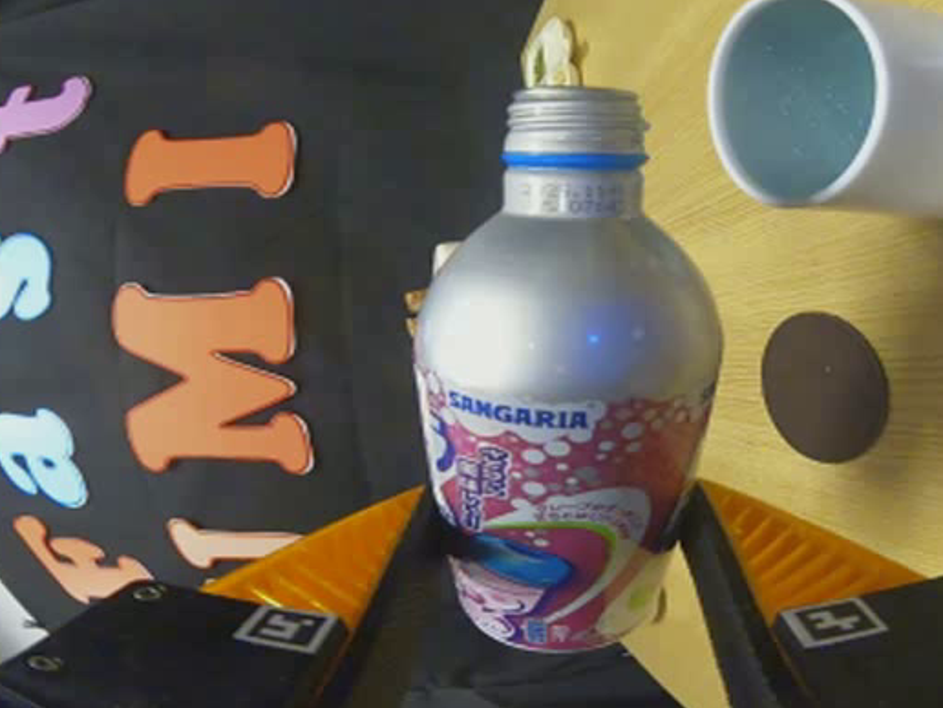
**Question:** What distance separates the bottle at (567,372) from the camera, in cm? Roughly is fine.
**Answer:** About 9 cm.

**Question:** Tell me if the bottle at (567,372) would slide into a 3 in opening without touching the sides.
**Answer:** yes

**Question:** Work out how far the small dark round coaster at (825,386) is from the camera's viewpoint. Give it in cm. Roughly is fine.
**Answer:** Its depth is about 22 cm.

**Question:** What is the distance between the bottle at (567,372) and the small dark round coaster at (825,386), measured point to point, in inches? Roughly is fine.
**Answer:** Close to 7 in.

